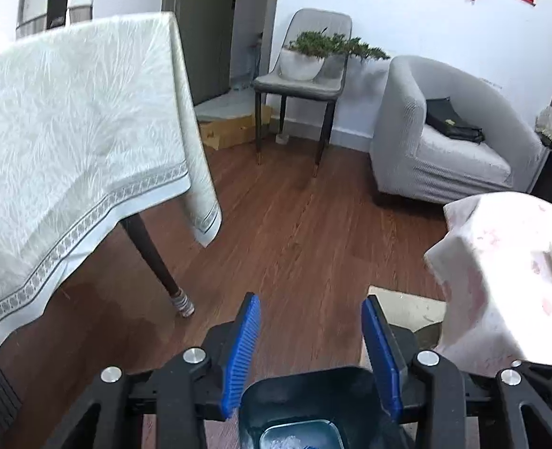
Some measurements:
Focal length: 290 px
Q1. Where in the image can you see the grey armchair? Write "NOT_FOUND" for anything that's not in the picture.
A1. (445, 136)

Q2. Find the real distance, not the image one, between point (92, 365) and point (296, 167). I need it in inches.
A2. 49.7 inches.

Q3. Where in the image do you see the dark teal trash bin, and how far from the camera (in inches)? Write "NOT_FOUND" for anything that's not in the picture.
A3. (360, 388), 16.4 inches

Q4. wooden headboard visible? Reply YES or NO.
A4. NO.

